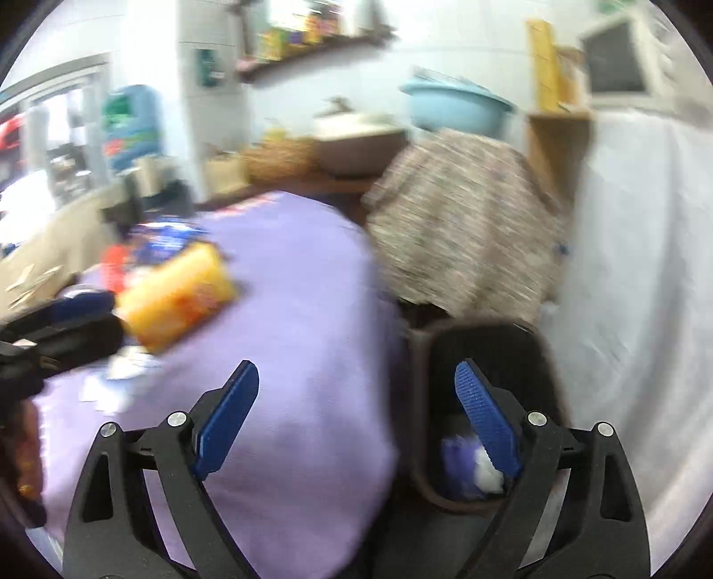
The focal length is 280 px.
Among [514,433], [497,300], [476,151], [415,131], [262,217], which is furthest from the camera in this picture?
[415,131]

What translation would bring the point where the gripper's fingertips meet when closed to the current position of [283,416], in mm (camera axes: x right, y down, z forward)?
(-50, 49, 35)

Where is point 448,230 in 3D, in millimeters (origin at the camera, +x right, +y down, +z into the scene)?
(246, -156, 703)

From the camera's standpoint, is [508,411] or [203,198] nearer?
[508,411]

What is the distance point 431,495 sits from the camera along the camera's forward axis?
0.224 m

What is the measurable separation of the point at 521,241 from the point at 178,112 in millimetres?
1360

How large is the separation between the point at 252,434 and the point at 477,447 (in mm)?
500

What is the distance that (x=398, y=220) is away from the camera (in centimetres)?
73.5

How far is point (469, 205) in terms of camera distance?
2.100 feet

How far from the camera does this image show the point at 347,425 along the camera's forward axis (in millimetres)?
181

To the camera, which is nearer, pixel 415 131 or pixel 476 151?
pixel 476 151

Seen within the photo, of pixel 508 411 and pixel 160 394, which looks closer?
pixel 508 411

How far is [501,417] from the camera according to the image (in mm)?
69

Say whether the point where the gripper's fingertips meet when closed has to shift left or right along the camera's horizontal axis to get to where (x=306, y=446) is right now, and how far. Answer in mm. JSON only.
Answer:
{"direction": "left", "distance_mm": 35}

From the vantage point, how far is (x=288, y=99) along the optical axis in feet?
3.408

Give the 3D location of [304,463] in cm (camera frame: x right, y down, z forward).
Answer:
(-3.5, 11.6, 15.2)

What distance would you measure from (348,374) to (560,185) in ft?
3.829

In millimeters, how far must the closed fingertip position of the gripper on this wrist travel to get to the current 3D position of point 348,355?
90

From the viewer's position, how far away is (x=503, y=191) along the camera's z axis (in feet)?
1.966

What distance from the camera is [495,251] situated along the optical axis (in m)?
0.681

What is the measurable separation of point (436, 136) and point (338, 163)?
27.5 cm

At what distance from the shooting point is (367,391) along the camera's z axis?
206 millimetres

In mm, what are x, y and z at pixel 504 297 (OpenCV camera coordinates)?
(449, 30, 749)

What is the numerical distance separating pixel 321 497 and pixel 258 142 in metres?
1.467

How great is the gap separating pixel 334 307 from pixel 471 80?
108.7 centimetres

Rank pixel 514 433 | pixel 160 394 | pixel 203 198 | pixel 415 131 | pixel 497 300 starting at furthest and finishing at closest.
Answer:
pixel 203 198
pixel 415 131
pixel 497 300
pixel 160 394
pixel 514 433

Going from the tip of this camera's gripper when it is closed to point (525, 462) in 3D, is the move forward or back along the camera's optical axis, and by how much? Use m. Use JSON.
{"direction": "back", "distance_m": 0.078}
